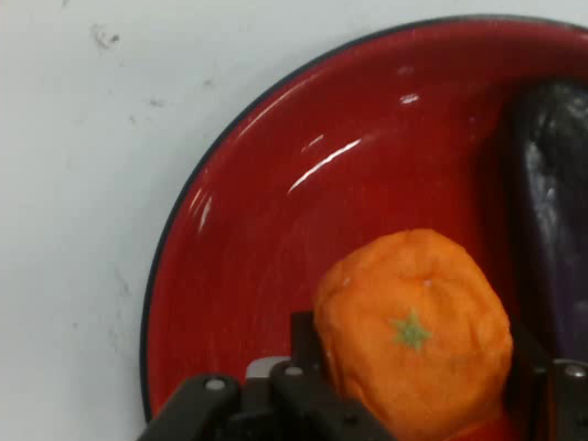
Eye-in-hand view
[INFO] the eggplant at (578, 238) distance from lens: 0.240 meters
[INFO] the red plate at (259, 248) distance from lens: 0.282 meters
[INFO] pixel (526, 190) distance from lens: 0.249 meters
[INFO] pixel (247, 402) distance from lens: 0.130 meters
